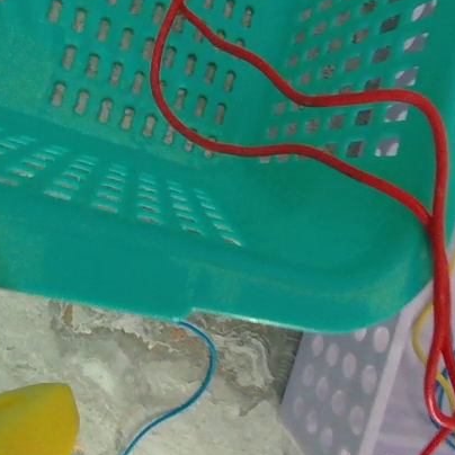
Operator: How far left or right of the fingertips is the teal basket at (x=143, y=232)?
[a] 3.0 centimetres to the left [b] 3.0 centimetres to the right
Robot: a
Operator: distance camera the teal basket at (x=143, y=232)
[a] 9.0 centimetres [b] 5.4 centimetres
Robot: a
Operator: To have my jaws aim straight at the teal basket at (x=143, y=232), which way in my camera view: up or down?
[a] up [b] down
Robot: a
